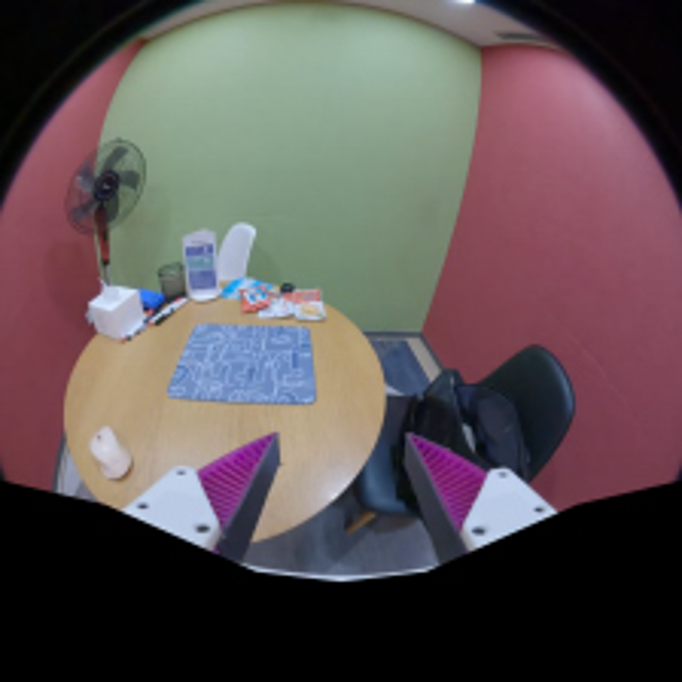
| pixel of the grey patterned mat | column 245, row 366 |
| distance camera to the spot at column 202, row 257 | 658mm |
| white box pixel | column 117, row 309 |
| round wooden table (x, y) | column 138, row 403 |
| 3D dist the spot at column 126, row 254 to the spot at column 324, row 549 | 1924mm |
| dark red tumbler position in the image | dark red tumbler not visible |
